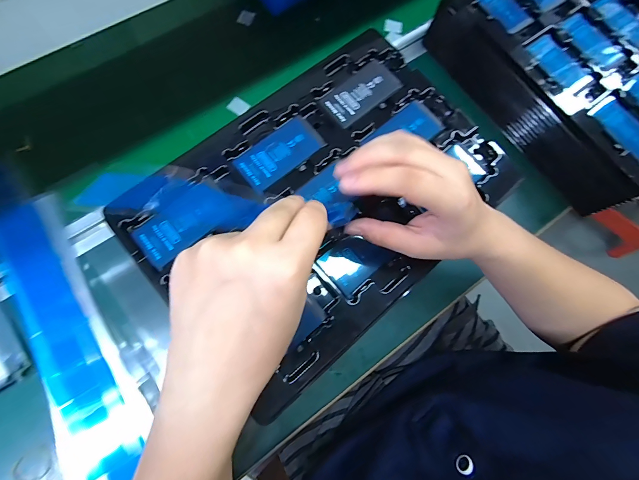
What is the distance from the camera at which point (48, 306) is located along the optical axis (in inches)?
13.03

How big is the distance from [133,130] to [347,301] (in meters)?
0.374

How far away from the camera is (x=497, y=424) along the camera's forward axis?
22.1 cm

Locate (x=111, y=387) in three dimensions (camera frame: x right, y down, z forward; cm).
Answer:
(-21.9, 15.5, 32.5)

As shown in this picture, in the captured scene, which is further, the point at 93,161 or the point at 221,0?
the point at 221,0

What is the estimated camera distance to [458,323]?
435mm

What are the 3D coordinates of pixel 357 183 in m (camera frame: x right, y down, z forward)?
(0.024, -0.036, 0.200)

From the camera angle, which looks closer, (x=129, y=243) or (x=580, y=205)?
(x=129, y=243)

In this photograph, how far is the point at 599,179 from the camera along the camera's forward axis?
367 mm

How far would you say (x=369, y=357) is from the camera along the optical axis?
354mm

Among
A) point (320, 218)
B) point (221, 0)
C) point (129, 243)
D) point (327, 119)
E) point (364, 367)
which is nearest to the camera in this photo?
point (320, 218)

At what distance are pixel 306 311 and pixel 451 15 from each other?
42.1 cm

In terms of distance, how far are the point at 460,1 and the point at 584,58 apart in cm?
16.7

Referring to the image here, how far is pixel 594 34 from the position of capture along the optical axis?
39.6 centimetres

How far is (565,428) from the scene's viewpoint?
192 millimetres

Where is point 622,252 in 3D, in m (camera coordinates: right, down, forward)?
(1.087, 0.044, 1.111)

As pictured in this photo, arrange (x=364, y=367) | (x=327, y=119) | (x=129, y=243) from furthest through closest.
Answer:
(x=364, y=367) > (x=327, y=119) > (x=129, y=243)

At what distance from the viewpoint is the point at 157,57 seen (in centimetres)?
42.9

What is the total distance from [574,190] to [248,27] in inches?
19.65

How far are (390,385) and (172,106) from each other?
1.600ft

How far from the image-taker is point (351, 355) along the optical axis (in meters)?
0.352

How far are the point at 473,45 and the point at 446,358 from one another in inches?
15.83

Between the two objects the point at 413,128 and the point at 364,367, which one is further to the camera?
the point at 364,367
